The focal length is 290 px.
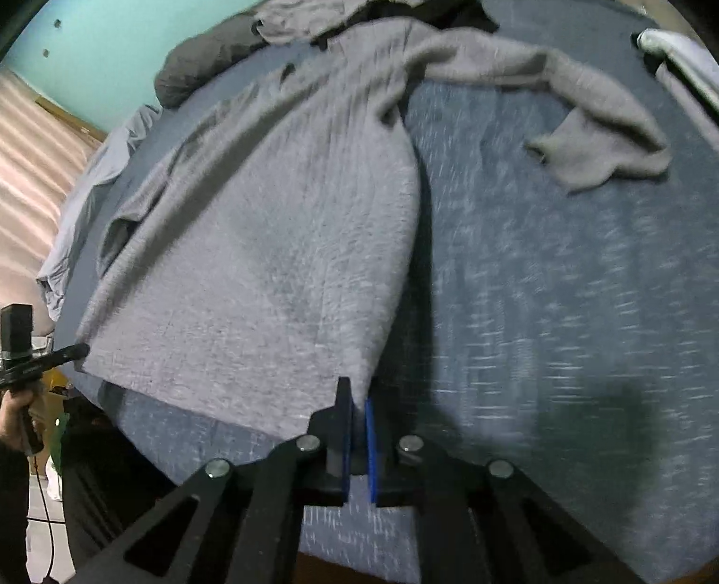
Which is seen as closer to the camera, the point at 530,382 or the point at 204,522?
the point at 204,522

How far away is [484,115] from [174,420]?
39.1 centimetres

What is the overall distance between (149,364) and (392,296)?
0.235 metres

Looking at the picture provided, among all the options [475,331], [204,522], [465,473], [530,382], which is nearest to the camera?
[204,522]

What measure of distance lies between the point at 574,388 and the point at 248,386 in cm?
18.2

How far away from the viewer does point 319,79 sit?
1.152 ft

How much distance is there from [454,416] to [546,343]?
0.188 feet

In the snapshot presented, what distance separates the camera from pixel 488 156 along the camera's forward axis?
0.183m

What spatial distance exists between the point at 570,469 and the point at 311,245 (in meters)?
0.204

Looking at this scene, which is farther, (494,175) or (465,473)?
(494,175)

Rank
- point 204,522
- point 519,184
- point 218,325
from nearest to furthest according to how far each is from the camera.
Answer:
1. point 204,522
2. point 519,184
3. point 218,325

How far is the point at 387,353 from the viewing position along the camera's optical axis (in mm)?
153

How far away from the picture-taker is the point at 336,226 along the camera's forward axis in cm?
19.8

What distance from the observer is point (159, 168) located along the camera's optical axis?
46.7cm

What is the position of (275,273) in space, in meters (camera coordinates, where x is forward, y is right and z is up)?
(0.201, -0.060, 0.014)

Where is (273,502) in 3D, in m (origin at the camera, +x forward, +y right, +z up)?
(0.053, -0.021, -0.049)

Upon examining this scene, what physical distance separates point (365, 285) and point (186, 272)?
20.5 cm

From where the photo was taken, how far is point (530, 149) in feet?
0.542

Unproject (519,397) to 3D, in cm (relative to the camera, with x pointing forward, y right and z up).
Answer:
(11.2, 7.4, -4.7)

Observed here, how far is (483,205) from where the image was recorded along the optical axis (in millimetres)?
166

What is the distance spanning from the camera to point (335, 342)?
0.493 ft

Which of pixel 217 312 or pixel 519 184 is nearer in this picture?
pixel 519 184

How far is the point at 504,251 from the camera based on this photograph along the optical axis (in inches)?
5.79
